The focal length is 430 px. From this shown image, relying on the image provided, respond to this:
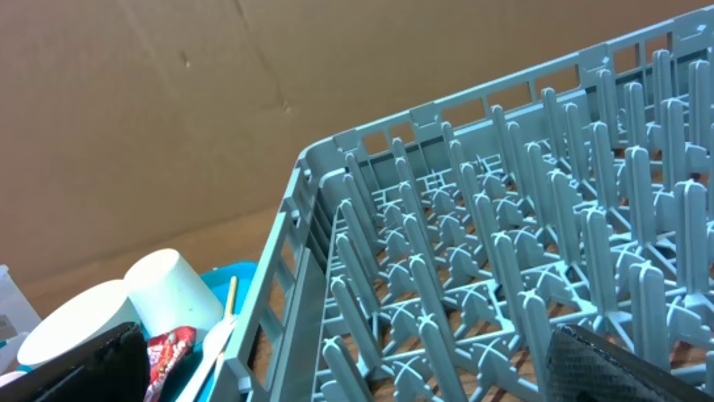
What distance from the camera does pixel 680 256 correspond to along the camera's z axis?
0.266 metres

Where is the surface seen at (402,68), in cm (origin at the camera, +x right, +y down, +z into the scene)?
(5.9, -17.2, 55.3)

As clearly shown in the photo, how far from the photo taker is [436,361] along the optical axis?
0.231m

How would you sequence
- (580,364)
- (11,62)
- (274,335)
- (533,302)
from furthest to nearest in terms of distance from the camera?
(11,62) > (274,335) > (533,302) > (580,364)

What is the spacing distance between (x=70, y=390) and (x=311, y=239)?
350 millimetres

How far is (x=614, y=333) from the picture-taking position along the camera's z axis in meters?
0.264

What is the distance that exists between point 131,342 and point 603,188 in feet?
1.226

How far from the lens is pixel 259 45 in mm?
549

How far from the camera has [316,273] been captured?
1.318 ft

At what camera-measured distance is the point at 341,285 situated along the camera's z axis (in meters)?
0.283

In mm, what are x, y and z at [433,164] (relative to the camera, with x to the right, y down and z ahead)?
(91, -43, 509)

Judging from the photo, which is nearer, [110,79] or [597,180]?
[597,180]

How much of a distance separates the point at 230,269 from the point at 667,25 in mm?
532

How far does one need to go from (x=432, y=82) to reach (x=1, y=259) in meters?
0.815

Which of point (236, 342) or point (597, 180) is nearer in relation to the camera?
point (236, 342)

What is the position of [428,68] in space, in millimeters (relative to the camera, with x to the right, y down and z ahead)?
(93, -171, 551)

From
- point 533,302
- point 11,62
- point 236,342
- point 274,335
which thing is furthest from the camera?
point 11,62

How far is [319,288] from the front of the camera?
39.4 centimetres

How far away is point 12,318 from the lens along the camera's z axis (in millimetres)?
546

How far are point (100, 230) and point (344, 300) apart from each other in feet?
1.976

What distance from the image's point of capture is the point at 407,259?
1.346 feet

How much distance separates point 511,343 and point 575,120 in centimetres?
22.4

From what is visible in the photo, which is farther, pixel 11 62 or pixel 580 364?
pixel 11 62
